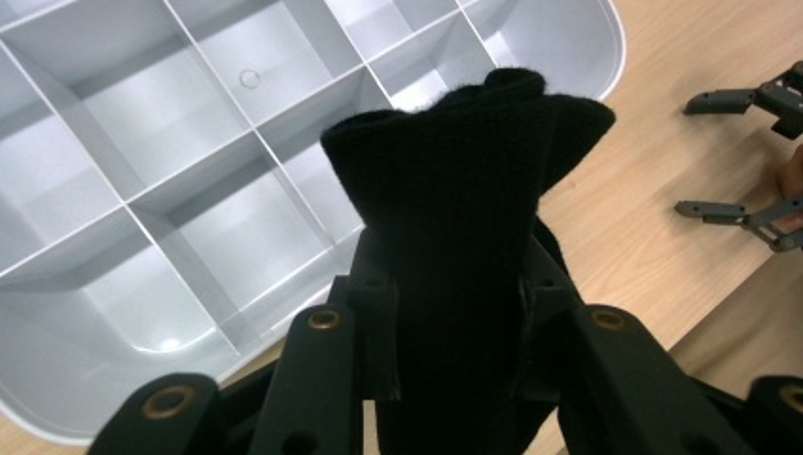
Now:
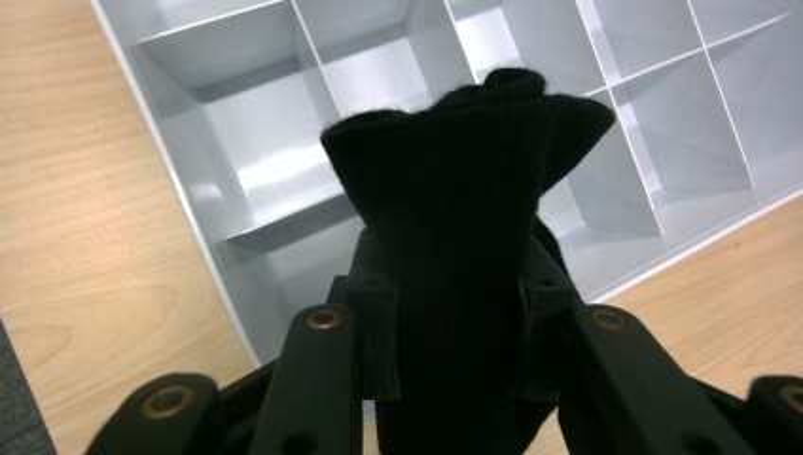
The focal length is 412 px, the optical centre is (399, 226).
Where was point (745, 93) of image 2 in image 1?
[538, 42]
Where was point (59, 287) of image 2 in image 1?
out of view
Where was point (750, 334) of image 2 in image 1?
[600, 264]
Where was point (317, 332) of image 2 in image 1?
on the gripper
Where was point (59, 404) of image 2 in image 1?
out of view
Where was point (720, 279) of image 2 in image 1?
[562, 219]
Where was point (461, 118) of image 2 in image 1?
on the gripper
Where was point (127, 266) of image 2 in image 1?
out of view
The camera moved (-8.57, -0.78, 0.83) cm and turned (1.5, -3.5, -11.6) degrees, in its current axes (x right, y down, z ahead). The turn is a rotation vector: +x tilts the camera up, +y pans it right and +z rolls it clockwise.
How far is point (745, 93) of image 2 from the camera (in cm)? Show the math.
Match in image 1: (538, 42)
Lens distortion: small
Without the rotation = (538, 42) rotated by (-1.5, 3.5, 11.6) degrees = (599, 85)
Parallax in x = 599 - 745 = -146 px
Pixels from centre = 599 - 399 = 200 px
Depth = (focal length * move right - pixels from centre * move ahead) / parallax = (412 * (-8.57) - 200 * 0.83) / (-146) = (-3530.84 - 166) / (-146) = -3696.84 / (-146) = 25.3 cm
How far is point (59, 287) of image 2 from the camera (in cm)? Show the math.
Match in image 1: out of view, so can't triangulate
Depth ~ 18.6 cm
